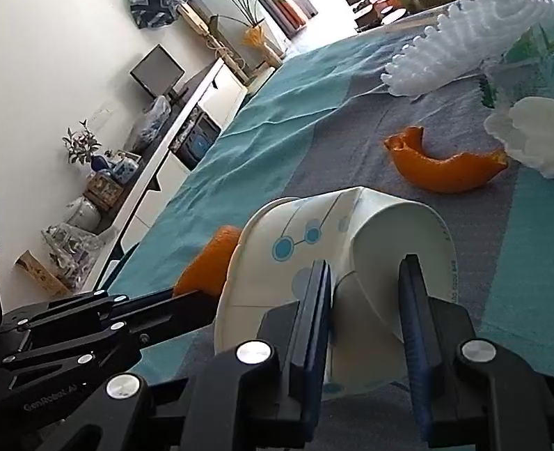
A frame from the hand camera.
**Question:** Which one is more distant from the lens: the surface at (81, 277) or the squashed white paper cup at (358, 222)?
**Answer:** surface at (81, 277)

